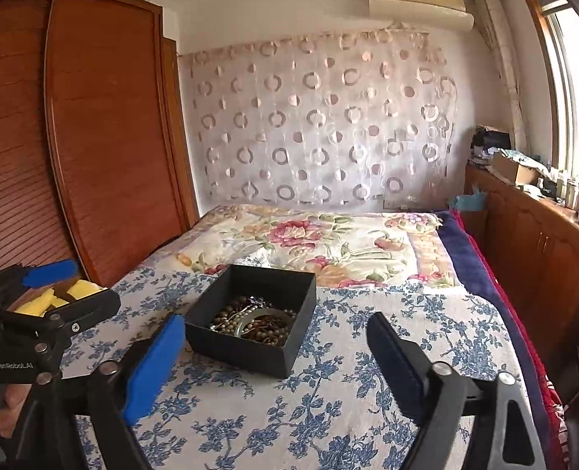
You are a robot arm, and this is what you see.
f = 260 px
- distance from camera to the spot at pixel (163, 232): 1.264 m
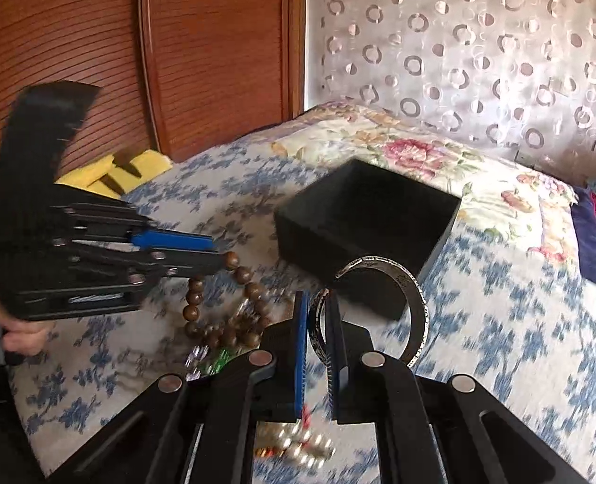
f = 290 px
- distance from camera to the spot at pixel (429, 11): 1.315 m
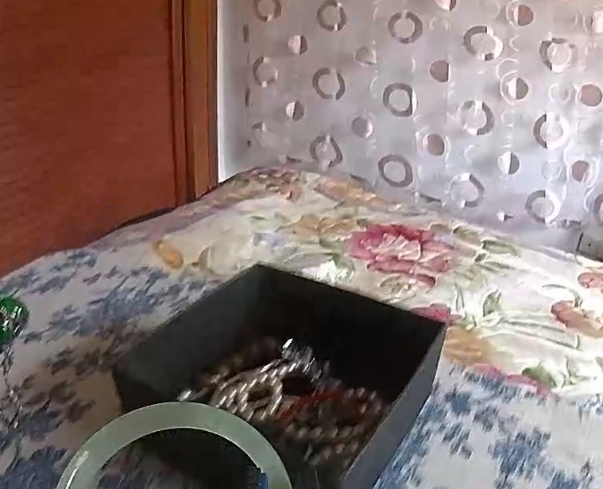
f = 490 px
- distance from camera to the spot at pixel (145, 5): 1.152 m
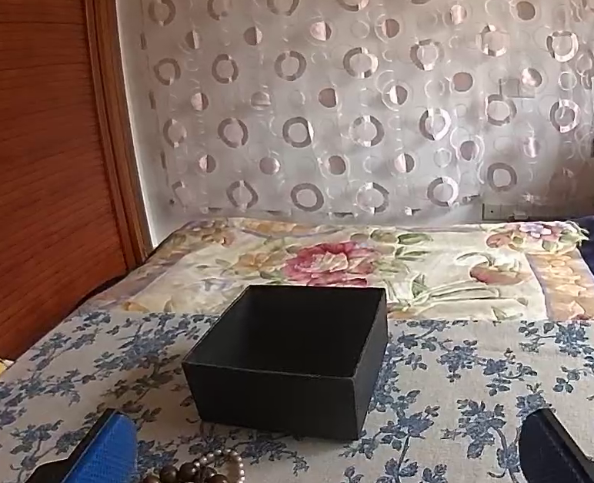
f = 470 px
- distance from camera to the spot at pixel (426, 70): 2.003 m
